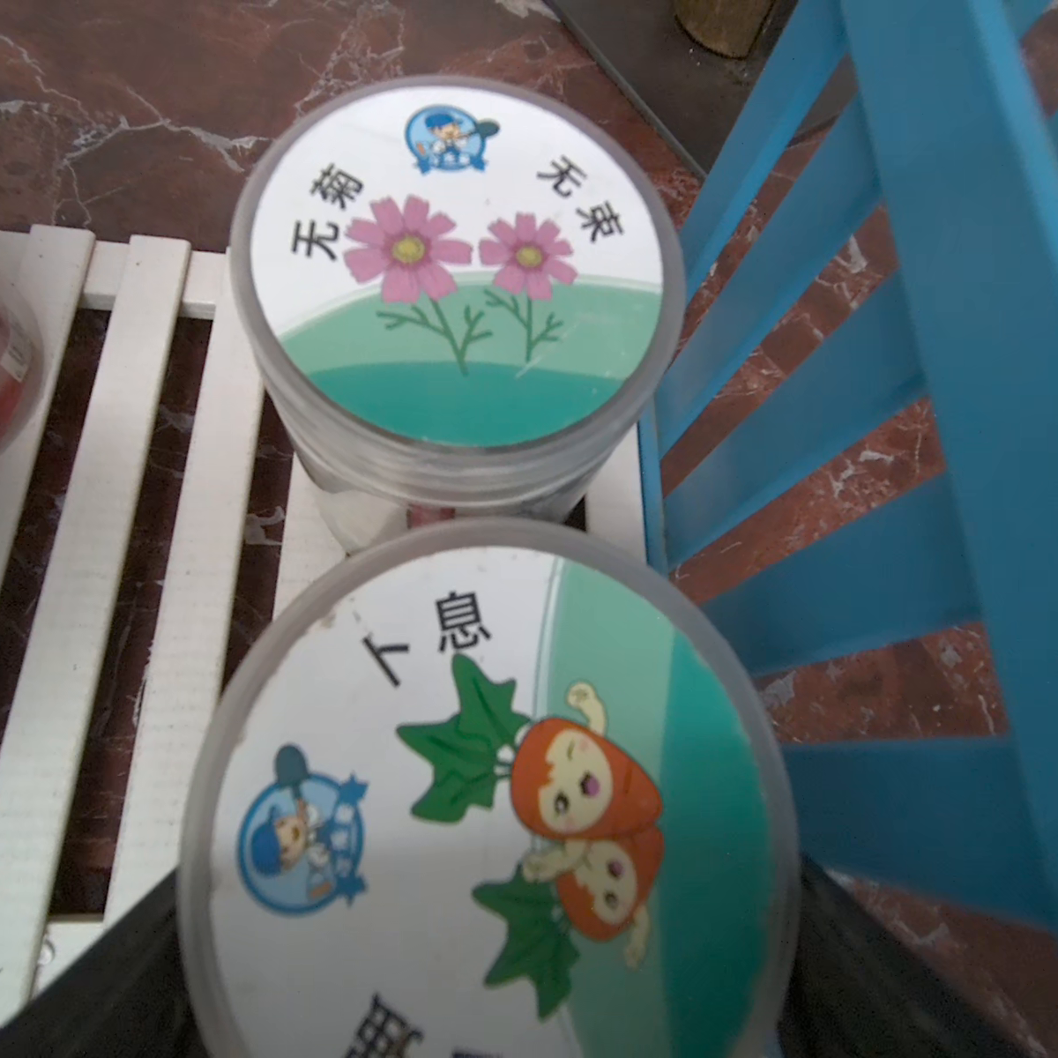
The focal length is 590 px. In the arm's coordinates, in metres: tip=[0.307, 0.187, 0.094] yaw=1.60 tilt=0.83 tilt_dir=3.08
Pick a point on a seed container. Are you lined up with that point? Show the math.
Seed container: pixel (482, 805)
Where the gripper would land if lowered vertically: (497, 873)
Offset right in the picture ≈ -0.004 m
Offset up in the picture ≈ 0.011 m
Picture right, in the arm's axes = (cos(yaw), sin(yaw)) = (cos(1.60), sin(1.60)) = (-0.029, 1.000)
Picture up, in the arm's axes = (-sin(yaw), cos(yaw)) = (-1.000, -0.029)
Move = offset right × picture right + offset up × picture up = -0.004 × (-0.029, 1.000) + 0.011 × (-1.000, -0.029) = (-0.011, -0.004) m
Target = tip + move = (0.307, 0.187) + (-0.011, -0.004) = (0.296, 0.183) m
Length of the move = √((-0.011)² + (-0.004)²) = 0.012 m
Lined up (within 0.02 m)? 0.012 < 0.02, so yes
